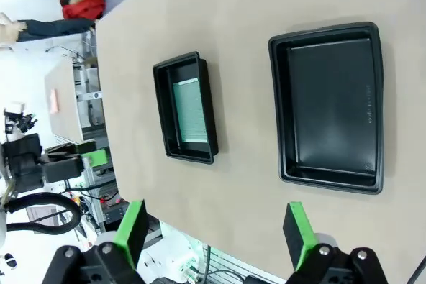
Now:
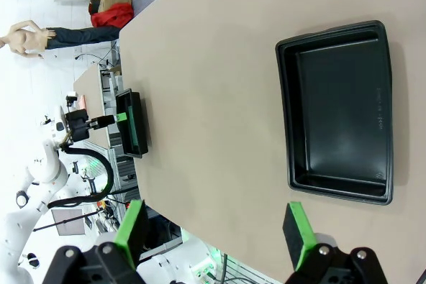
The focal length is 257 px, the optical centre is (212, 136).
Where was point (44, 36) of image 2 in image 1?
[16, 28]
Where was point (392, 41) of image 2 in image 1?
[384, 41]
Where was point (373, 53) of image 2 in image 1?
[364, 52]
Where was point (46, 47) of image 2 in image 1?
[17, 40]
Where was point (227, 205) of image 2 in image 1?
[212, 199]
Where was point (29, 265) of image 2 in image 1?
[7, 266]
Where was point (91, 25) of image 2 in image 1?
[62, 17]
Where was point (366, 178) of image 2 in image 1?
[356, 170]
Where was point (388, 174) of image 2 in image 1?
[379, 166]
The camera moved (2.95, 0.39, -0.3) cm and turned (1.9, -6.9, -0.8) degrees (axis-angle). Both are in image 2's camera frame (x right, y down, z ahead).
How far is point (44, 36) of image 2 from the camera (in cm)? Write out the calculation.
Match in image 1: (16, 28)
Lens distortion: too large to triangulate
Depth by eye ≈ 215.5 cm
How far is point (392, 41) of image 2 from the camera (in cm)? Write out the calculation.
Match in image 1: (384, 41)
Lens distortion: too large to triangulate
Depth by eye ≈ 21.2 cm
